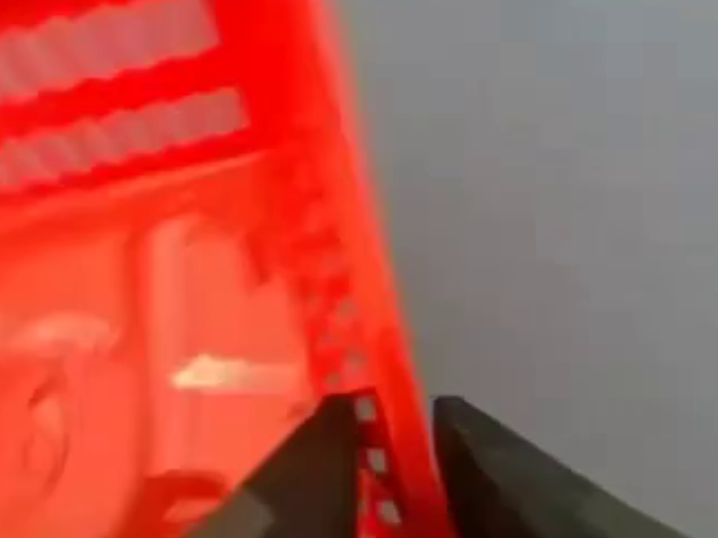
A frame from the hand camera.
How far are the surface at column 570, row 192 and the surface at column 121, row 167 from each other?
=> Somewhere around 101 millimeters.
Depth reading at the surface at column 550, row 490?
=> Close to 72 millimeters.
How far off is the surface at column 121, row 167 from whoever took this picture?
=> It's roughly 156 millimeters from the lens.
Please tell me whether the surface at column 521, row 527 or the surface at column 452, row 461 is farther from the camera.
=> Looks like the surface at column 452, row 461.
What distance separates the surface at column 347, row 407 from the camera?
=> Around 98 millimeters.
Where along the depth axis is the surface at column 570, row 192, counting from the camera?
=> It's 169 millimeters away.
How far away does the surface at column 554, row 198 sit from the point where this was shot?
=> 168 millimeters, roughly.
